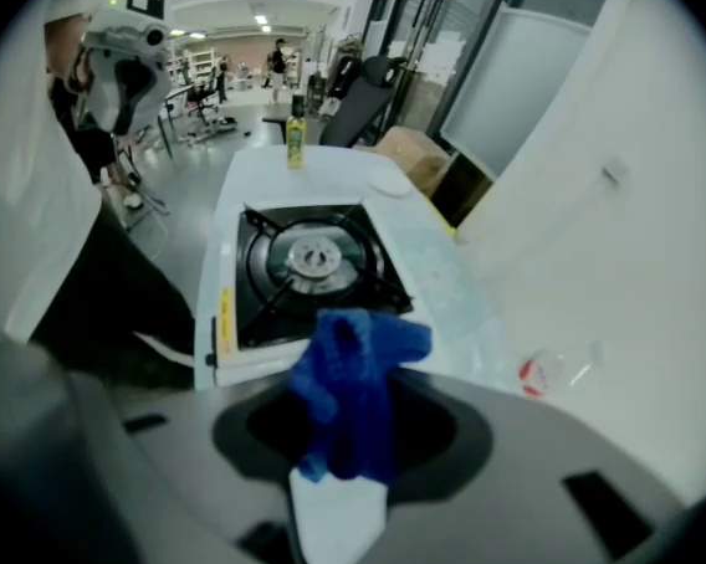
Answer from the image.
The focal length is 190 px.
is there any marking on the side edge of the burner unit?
yes, there's a yellow label with small dark print on its left side.
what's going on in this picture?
a gripper holds a bunched-up cloth in front of a portable gas stove on a table, with a bottle behind it and a large room with people in the background.
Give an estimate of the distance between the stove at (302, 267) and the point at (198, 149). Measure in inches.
113.8 in.
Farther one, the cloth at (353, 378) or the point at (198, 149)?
The point at (198, 149).
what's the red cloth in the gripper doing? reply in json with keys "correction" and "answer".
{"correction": "the cloth is blue, not red", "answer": "it's bunched up in the gripper, at the front of the stove"}
